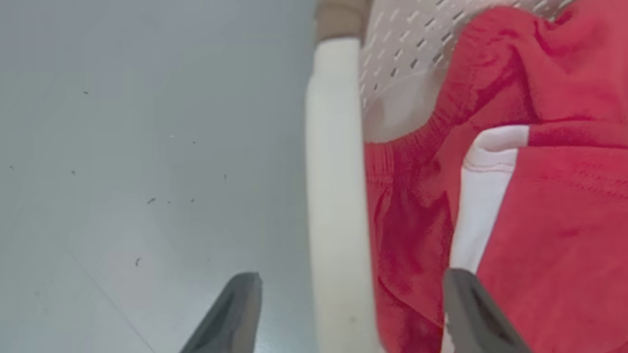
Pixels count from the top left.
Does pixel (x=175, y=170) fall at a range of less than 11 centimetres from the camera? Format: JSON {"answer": false}
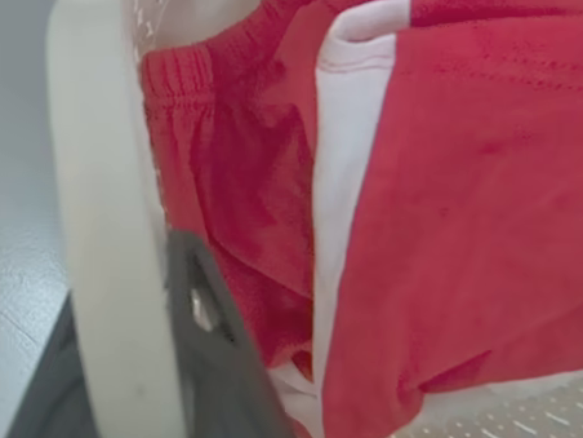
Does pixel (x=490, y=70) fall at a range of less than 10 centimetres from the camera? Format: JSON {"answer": false}
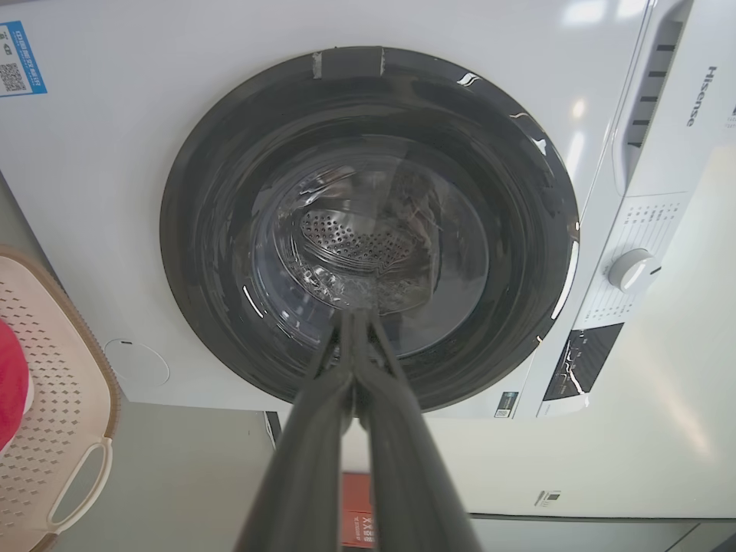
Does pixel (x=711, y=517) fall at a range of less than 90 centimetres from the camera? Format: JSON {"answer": false}
